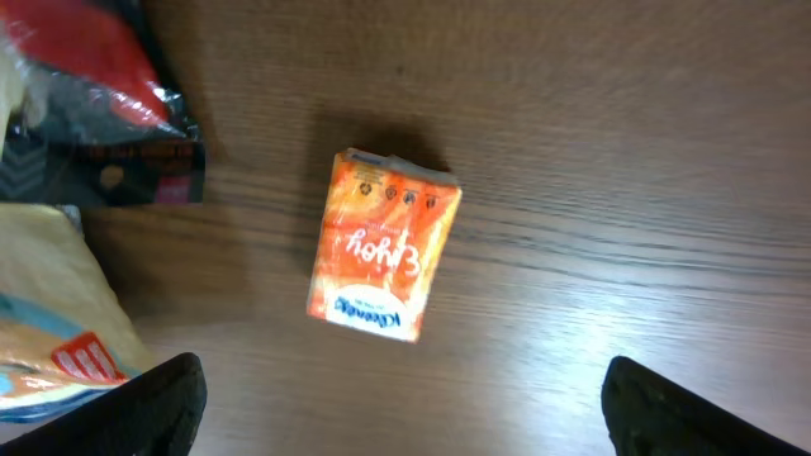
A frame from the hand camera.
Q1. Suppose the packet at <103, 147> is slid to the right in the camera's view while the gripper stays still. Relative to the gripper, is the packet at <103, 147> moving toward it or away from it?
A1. toward it

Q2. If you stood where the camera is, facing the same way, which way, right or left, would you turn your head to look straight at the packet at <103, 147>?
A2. left

